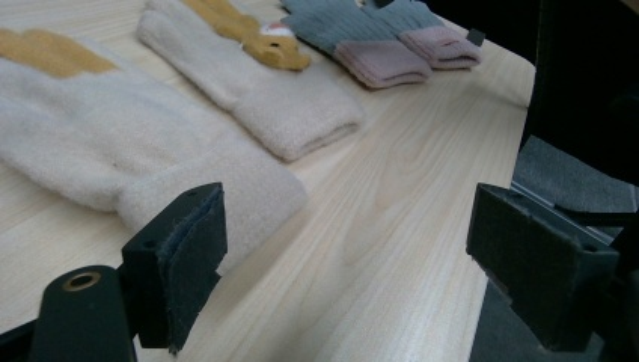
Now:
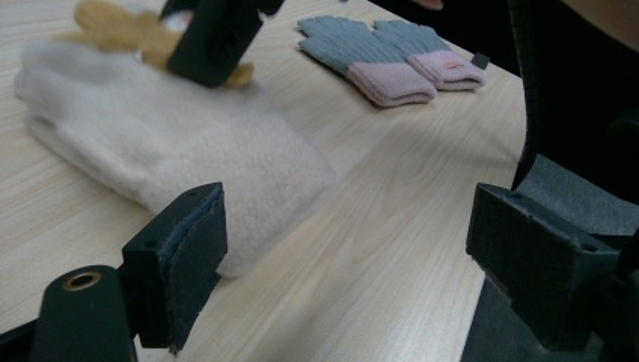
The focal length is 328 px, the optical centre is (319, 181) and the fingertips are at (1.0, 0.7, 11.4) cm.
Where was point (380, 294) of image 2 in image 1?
[376, 300]
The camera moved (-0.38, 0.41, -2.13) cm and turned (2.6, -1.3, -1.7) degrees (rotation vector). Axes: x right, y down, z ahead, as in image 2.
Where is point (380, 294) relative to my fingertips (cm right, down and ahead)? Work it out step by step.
Match in image 1: (376, 300)
Lens distortion: small
With the camera's turn undone = (376, 300) rotated by (-2.6, 1.3, 1.7) degrees = (381, 319)
Parallax in y = 319 - 294 = 25 px
Pixels from centre = 319 - 181 = 138 px
Depth = (focal length * move down - pixels from centre * move ahead) / parallax = (328 * 0.41 - 138 * (-2.13)) / 25 = (134.48 - (-293.94)) / 25 = 428.42 / 25 = 17.1 cm
Right of the camera = (x - centre x) * depth / focal length = (380 - 319) * 17.1 / 328 = 3.2 cm
Down from the camera = (y - centre y) * depth / focal length = (294 - 181) * 17.1 / 328 = 5.9 cm
Offset = (right, down, depth) - fingertips = (3.2, 5.9, 17.1) - (1.0, 0.7, 11.4) = (2.2, 5.2, 5.7) cm
Between the fingers? no
